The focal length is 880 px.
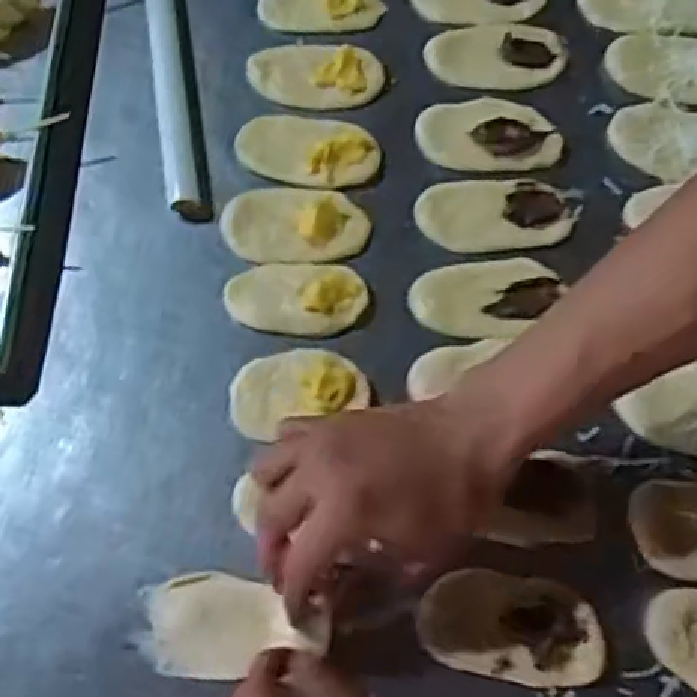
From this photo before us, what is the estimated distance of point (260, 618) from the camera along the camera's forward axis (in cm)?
50.3

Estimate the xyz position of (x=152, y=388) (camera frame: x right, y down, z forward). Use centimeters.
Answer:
(-12.4, 2.3, 55.7)

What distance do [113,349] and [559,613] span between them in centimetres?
30.6

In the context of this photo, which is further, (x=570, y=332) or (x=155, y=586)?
(x=155, y=586)

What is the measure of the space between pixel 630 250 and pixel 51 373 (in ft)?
1.16

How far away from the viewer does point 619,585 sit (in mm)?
518

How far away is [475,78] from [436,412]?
0.28 meters

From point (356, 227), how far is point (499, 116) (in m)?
0.13

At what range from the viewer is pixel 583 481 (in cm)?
53.0

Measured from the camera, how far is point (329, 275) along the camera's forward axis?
0.58 meters

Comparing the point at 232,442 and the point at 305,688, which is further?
the point at 232,442

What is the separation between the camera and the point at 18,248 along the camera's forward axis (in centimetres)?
58.1

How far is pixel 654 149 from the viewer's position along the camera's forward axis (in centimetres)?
60.3

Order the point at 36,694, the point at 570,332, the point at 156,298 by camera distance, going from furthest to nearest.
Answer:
the point at 156,298
the point at 36,694
the point at 570,332

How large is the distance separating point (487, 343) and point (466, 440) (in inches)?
5.31

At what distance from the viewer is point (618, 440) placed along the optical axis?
543 mm

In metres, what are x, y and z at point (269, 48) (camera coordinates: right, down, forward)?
(-0.060, -0.229, 0.644)

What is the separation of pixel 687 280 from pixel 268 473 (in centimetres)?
23.2

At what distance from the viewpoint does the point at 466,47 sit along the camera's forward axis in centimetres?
62.6

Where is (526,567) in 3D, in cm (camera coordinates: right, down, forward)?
(9.8, 11.8, 51.8)

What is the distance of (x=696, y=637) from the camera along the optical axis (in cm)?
50.5

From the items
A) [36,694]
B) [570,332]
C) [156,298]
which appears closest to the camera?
[570,332]

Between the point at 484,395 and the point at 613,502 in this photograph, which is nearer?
the point at 484,395
